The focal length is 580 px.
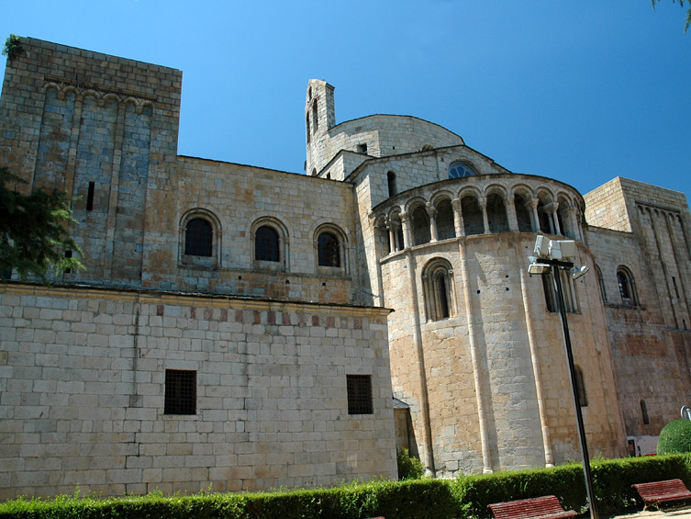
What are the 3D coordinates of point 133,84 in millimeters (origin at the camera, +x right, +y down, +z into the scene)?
(-8175, -6763, 22364)

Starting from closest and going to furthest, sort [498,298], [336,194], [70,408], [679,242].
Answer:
[70,408] → [498,298] → [336,194] → [679,242]

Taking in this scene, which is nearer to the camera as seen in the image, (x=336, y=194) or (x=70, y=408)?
(x=70, y=408)

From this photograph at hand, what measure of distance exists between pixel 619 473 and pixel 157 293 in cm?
1224

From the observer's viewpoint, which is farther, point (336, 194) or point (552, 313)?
point (336, 194)

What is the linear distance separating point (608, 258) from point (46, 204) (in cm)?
2631

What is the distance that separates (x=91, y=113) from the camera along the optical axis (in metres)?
21.5

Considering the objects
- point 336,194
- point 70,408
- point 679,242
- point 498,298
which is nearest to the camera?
point 70,408

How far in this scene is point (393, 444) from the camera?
15.3 m

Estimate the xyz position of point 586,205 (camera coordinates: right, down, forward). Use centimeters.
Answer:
(1415, -318, 3362)

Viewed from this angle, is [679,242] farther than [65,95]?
Yes

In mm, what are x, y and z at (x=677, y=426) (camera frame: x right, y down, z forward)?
(10155, 5104, 17488)

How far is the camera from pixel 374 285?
2246 centimetres

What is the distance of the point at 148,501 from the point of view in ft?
33.5

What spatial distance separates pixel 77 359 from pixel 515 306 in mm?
13737

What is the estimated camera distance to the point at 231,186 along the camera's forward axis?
2264 cm

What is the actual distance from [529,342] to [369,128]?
15744mm

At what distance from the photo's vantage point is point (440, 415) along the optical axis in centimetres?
1941

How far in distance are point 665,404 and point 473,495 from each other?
18.6 metres

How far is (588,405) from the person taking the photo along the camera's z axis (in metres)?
19.8

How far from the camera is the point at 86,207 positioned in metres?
20.2

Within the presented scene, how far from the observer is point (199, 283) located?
812 inches

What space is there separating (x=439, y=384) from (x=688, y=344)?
17138 mm
